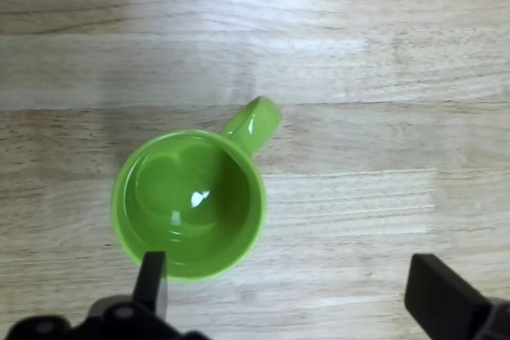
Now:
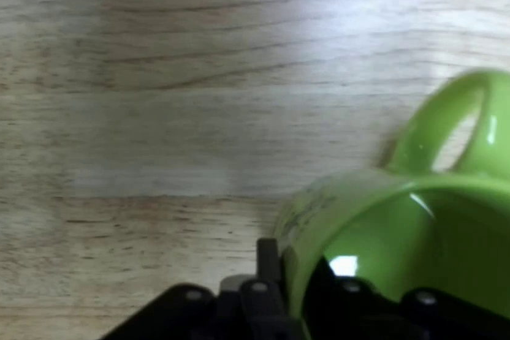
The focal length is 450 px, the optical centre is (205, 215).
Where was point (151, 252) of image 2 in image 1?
[36, 149]
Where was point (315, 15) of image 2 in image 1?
out of view
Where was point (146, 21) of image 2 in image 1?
out of view
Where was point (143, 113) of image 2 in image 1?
[24, 50]
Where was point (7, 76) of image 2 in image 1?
out of view
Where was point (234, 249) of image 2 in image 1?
[94, 146]
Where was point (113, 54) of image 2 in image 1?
[0, 8]
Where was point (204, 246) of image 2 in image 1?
[73, 144]
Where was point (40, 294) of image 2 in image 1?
out of view
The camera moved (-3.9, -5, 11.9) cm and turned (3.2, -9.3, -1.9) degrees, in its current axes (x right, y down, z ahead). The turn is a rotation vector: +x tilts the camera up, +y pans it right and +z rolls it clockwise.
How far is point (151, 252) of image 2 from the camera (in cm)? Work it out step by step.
Same point in image 1: (36, 149)
Lens distortion: small
With the camera's turn undone = (36, 149) rotated by (-3.2, 9.3, 1.9) degrees = (118, 173)
Shift in y = 173 - 252 = -79 px
Pixels from centre = 173 - 215 = -42 px
Depth = (focal length × move down - pixels from centre × move ahead) / shift = (450 × (-5) - (-42) × 11.9) / (-79) = (-2250 - (-499.8)) / (-79) = -1750.2 / (-79) = 22.2 cm
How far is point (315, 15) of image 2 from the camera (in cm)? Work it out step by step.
Same point in image 1: out of view, so can't triangulate
Depth ≈ 20.0 cm
